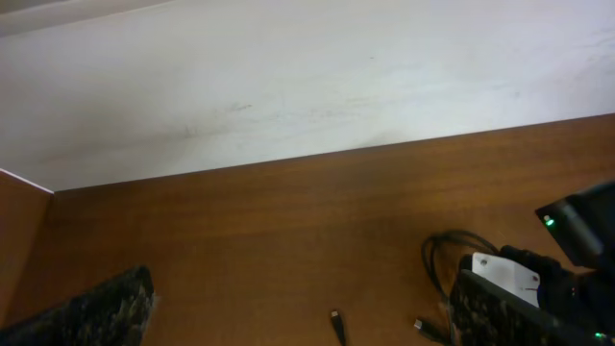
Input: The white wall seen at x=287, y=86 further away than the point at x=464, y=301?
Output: yes
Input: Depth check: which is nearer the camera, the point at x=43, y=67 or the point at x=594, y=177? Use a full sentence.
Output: Weighing the point at x=43, y=67 against the point at x=594, y=177 for camera distance, the nearer is the point at x=43, y=67.
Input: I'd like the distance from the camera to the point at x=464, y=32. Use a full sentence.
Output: The point at x=464, y=32 has a depth from the camera of 400 millimeters.
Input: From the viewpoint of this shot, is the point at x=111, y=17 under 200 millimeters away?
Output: no
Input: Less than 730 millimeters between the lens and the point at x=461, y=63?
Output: yes
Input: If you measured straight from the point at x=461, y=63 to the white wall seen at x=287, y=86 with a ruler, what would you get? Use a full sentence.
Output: The vector from the point at x=461, y=63 to the white wall seen at x=287, y=86 has a length of 254 millimeters.
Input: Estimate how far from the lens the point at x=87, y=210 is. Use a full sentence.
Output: Looking through the camera, the point at x=87, y=210 is about 678 millimeters away.
